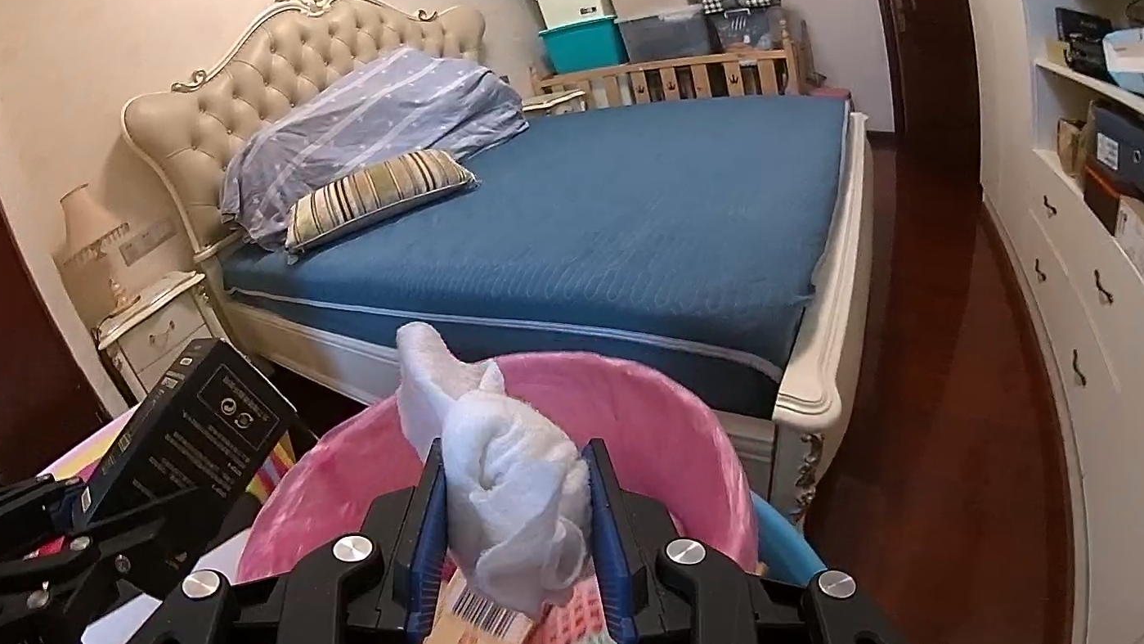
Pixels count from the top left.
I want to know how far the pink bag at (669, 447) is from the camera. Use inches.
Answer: Approximately 9.8 in
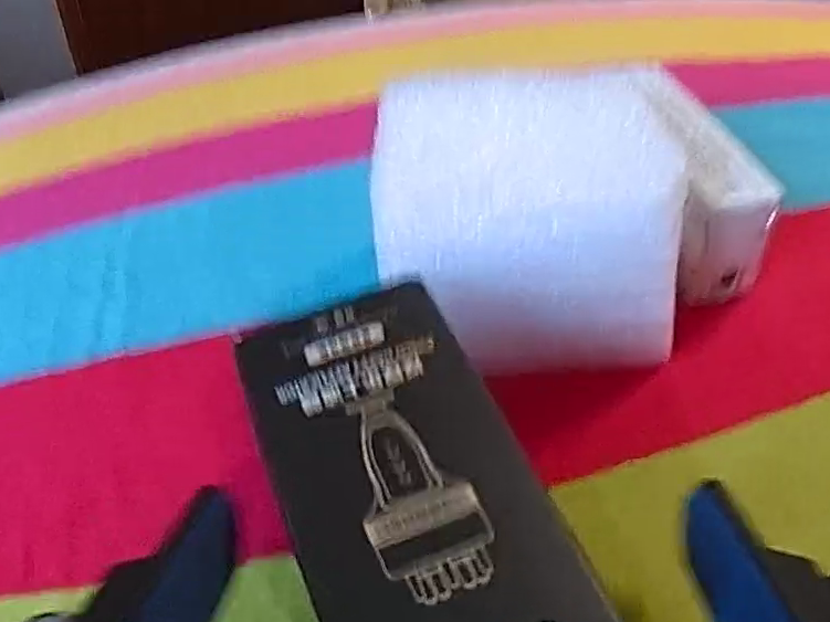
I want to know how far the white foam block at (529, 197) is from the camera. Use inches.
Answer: Approximately 5.3 in
